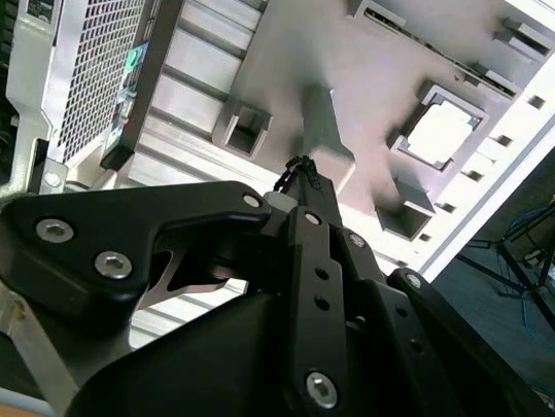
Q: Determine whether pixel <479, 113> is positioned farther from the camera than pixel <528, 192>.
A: Nope.
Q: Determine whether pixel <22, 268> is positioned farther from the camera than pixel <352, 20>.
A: Nope.
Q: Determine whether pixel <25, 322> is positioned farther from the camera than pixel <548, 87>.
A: Nope.
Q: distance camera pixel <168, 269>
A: Roughly 4.0 in.
